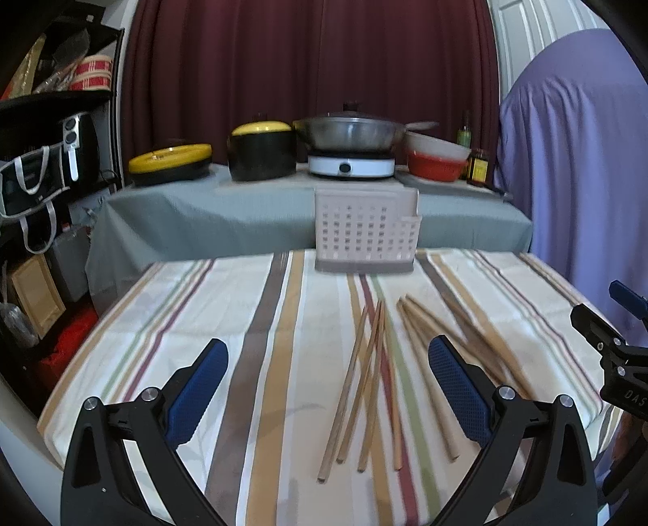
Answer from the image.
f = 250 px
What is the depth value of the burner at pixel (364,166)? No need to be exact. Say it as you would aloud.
fifty-eight centimetres
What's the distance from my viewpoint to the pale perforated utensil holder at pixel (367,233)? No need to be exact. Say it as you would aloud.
forty-one centimetres
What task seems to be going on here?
Probably gathering the wooden sticks into the basket.
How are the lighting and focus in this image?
The scene is evenly lit and mostly clear, though a little soft in detail.
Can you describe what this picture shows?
Two dark grippers with blue pads reach toward a table with a striped cloth, where wooden sticks lie scattered near a pale perforated basket, with cookware on a covered counter behind.
